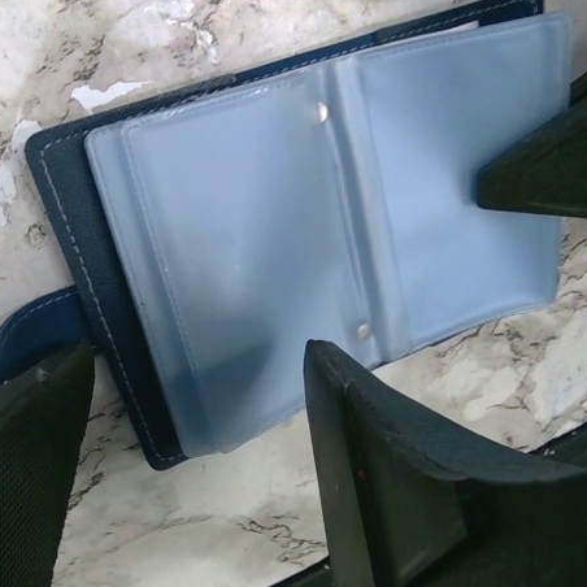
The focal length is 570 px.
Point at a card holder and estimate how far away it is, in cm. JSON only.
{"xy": [253, 222], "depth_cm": 15.7}
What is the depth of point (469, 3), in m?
0.172
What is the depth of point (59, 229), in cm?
14.7
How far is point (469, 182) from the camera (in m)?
0.175
